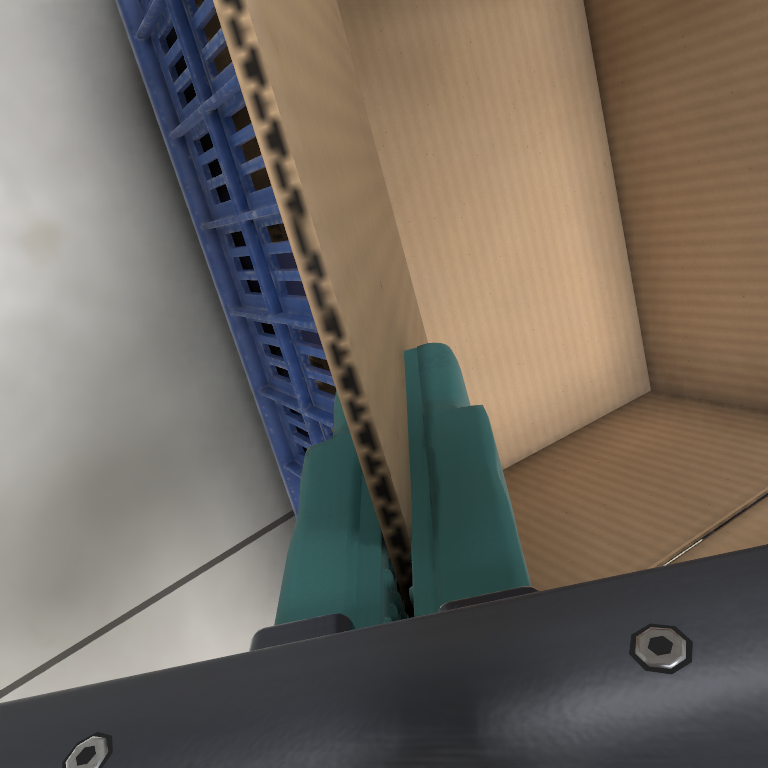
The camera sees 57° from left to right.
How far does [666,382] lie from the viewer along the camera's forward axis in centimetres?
48.3

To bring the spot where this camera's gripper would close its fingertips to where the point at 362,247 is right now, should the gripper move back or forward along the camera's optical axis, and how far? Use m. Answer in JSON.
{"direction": "back", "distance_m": 0.032}

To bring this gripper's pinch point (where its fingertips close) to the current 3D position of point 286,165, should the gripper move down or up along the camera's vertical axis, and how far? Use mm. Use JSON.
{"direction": "up", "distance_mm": 27}

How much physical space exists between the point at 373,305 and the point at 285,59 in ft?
0.13

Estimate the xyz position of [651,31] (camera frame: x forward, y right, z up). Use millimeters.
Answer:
(393, 150, 198)

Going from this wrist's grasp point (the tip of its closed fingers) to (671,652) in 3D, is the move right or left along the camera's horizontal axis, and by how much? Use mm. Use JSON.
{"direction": "right", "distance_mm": 18}

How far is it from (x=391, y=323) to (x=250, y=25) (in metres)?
0.07

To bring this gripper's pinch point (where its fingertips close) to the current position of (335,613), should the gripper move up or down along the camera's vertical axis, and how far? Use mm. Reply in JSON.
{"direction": "down", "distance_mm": 25}

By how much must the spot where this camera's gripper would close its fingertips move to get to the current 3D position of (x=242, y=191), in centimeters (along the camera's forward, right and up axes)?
(12.5, -6.1, 7.8)

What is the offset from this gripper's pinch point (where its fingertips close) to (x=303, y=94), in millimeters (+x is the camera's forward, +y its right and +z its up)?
(-55, -16, 42)

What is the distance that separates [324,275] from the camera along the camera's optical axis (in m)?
0.08

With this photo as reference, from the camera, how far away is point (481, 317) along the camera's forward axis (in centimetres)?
42.1

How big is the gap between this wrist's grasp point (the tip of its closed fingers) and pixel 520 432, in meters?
0.31

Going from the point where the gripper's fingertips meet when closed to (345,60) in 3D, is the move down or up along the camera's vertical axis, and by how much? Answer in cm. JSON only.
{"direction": "up", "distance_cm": 8.4}

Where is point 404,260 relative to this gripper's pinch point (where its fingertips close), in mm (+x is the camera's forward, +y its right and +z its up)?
(67, 2, 40)

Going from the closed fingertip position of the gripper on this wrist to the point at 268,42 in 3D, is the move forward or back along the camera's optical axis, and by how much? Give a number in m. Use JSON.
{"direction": "back", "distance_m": 0.072}

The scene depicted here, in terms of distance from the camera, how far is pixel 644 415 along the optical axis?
0.46 meters

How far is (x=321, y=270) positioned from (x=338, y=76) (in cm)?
8.3

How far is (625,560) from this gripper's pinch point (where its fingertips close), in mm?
217

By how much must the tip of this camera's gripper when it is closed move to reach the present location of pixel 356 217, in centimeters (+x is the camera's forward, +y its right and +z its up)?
(-3.0, -0.9, 3.1)
